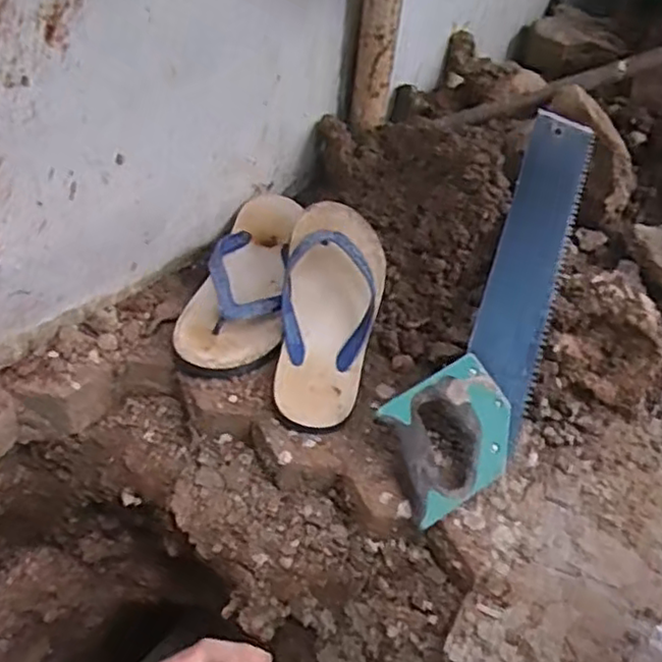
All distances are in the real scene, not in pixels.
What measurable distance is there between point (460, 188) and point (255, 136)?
0.802 feet

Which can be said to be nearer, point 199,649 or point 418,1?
point 199,649

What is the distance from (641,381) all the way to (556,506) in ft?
0.610

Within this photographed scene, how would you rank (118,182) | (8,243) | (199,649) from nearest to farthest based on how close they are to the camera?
(199,649) < (8,243) < (118,182)

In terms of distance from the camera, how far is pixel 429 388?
0.631 meters

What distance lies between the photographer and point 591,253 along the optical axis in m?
0.924

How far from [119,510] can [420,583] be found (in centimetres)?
35.0

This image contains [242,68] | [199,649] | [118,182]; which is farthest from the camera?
[242,68]

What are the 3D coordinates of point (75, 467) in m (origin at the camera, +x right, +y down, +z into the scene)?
(-0.267, 0.144, 0.717)

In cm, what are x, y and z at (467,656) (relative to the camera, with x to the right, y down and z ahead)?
(10.3, 24.5, 51.6)

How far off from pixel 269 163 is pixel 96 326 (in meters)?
0.296

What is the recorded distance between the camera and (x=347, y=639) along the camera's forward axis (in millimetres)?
610

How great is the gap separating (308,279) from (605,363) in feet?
1.084

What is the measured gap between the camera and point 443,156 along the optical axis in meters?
0.795

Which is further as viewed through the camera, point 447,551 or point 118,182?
point 118,182

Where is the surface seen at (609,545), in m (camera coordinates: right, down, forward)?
(0.245, 0.189, 0.602)

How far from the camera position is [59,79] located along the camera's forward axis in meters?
0.557

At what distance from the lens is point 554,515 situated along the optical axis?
0.618 meters

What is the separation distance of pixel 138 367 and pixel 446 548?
35.4 cm

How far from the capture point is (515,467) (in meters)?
0.652

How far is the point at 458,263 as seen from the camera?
749 millimetres

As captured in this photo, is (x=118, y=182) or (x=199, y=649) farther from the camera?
(x=118, y=182)

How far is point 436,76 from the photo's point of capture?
3.516ft
